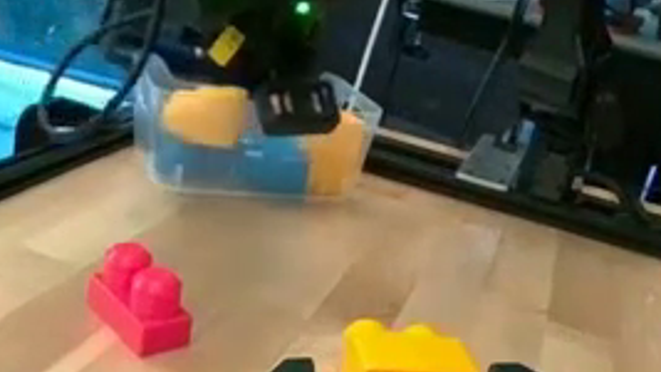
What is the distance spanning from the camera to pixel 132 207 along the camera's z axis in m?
0.599

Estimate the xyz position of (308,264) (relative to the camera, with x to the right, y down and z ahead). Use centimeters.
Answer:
(-1.6, 5.6, 56.6)

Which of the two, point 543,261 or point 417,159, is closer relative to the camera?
point 543,261

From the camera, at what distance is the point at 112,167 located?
26.23 inches

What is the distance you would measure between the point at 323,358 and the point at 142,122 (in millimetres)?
284

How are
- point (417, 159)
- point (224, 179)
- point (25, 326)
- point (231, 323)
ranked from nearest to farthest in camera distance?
point (25, 326)
point (231, 323)
point (224, 179)
point (417, 159)

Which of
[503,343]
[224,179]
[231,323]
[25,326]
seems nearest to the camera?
[25,326]

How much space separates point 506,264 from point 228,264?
0.754ft

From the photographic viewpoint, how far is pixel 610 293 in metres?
0.625

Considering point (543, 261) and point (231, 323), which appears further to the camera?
point (543, 261)

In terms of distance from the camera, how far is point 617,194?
2.665ft

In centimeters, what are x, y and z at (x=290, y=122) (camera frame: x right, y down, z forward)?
(-2.8, -4.2, 55.5)

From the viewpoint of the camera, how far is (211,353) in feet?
1.435

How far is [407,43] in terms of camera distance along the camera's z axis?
1.246m

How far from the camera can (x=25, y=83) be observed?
3.534 meters

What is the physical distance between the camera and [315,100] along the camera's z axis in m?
0.565

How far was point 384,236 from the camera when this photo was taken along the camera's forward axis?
2.116 ft

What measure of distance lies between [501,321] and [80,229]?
0.972 feet

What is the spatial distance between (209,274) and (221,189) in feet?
0.445

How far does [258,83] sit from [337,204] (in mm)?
157

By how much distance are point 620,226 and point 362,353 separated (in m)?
0.417

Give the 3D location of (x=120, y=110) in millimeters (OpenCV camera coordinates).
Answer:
(-188, -66, 716)

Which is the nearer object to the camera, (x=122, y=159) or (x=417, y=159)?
(x=122, y=159)
